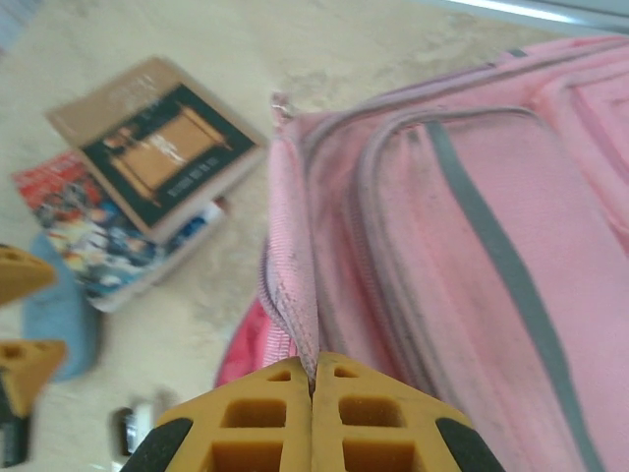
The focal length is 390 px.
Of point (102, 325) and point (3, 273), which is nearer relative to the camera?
point (3, 273)

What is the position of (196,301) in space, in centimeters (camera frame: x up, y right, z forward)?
(-6.4, -11.6, 37.0)

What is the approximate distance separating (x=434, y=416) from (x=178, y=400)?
0.34 metres

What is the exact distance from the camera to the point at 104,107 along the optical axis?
0.43 meters

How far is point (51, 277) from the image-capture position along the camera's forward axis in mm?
283

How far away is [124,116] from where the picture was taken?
42.0cm

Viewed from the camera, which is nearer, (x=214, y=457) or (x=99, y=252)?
(x=214, y=457)

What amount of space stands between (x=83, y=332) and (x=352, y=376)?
0.37 meters

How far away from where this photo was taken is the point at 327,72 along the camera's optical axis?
41.1 centimetres

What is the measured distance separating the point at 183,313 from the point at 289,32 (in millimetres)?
330

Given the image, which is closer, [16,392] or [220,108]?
[16,392]

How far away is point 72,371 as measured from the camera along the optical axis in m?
0.35

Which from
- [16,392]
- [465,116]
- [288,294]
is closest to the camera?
[288,294]

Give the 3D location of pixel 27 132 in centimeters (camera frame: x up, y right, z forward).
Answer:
(13.3, -37.4, 49.1)

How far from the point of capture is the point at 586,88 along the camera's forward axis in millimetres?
300

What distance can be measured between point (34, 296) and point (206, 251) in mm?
172

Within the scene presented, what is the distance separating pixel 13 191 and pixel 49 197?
0.382 feet

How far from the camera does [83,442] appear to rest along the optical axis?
1.162ft

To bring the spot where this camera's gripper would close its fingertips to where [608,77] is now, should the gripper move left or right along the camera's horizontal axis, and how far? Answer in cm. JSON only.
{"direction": "right", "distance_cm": 23.3}

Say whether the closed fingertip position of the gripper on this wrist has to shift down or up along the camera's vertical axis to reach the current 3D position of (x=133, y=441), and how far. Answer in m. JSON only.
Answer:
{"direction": "down", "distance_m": 0.144}

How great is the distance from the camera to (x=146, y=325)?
375mm

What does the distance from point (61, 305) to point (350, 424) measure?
385mm

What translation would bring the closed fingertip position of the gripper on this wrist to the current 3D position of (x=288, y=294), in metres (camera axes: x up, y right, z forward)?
(0.021, -0.008, 0.002)

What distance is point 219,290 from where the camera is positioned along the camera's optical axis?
368mm

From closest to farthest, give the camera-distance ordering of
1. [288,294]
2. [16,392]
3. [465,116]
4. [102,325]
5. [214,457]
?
[214,457], [288,294], [16,392], [465,116], [102,325]

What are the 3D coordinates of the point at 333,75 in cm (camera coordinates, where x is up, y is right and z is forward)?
(17.0, 1.8, 40.8)

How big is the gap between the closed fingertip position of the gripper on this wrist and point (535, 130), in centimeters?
27.4
